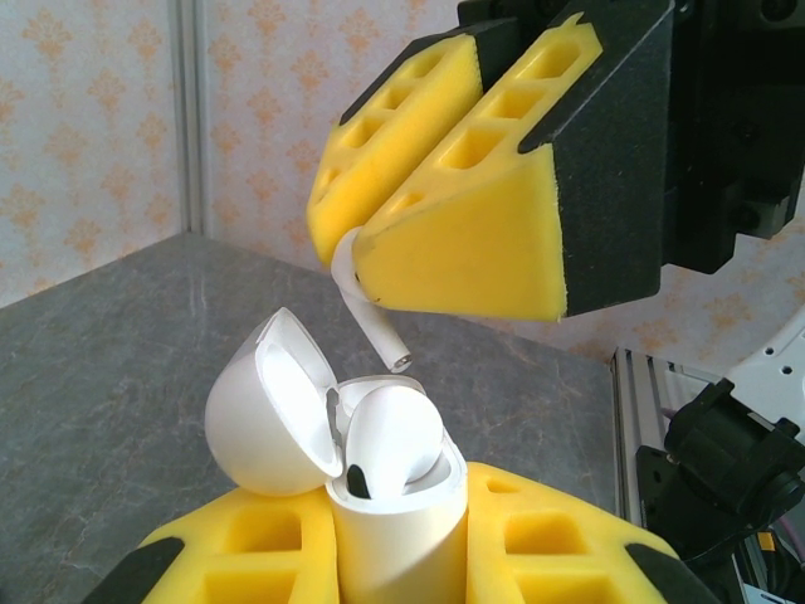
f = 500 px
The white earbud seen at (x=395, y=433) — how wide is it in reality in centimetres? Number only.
1.5
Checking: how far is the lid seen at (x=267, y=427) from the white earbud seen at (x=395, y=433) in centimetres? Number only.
1.9
